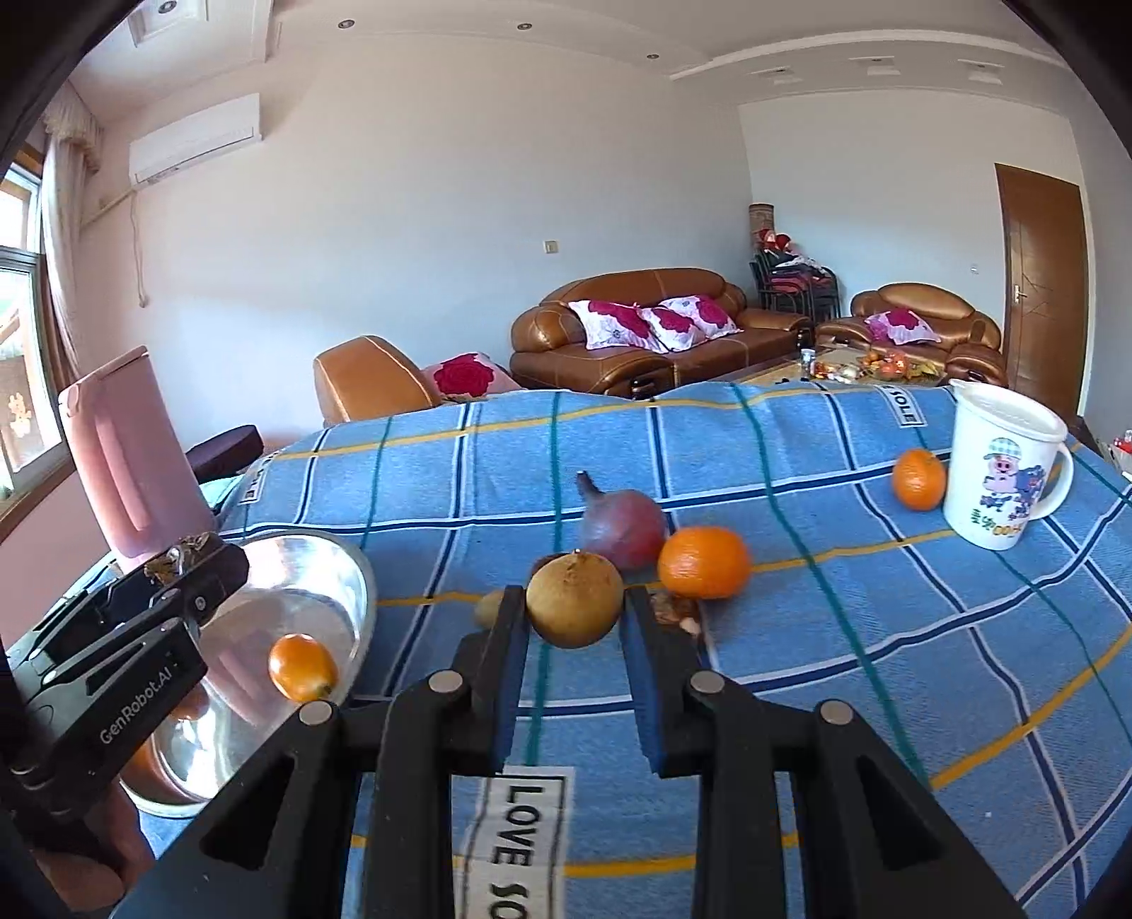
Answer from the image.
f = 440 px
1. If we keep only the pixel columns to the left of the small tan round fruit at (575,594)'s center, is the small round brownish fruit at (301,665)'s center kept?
Yes
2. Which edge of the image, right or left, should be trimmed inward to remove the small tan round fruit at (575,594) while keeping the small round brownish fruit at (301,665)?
Right
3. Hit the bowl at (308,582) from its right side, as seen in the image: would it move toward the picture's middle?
No
